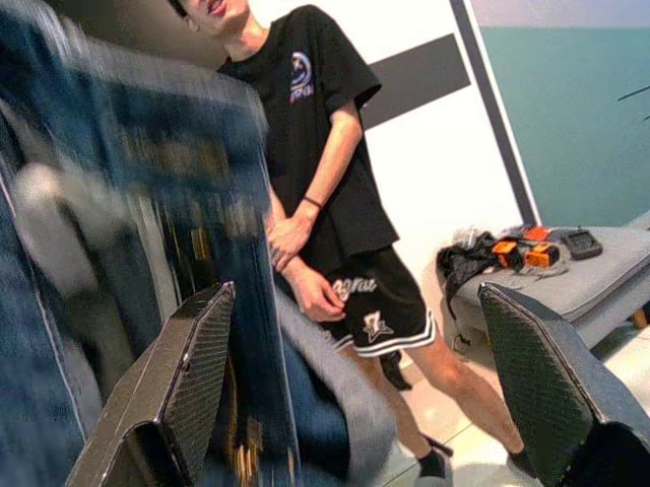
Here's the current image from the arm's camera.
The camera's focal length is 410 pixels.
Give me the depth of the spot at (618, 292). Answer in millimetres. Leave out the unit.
1132
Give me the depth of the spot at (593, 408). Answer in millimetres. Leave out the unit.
69
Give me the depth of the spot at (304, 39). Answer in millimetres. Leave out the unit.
914
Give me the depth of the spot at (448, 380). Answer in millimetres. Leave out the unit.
913
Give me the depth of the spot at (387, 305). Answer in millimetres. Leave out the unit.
923
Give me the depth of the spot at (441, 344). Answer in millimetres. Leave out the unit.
921
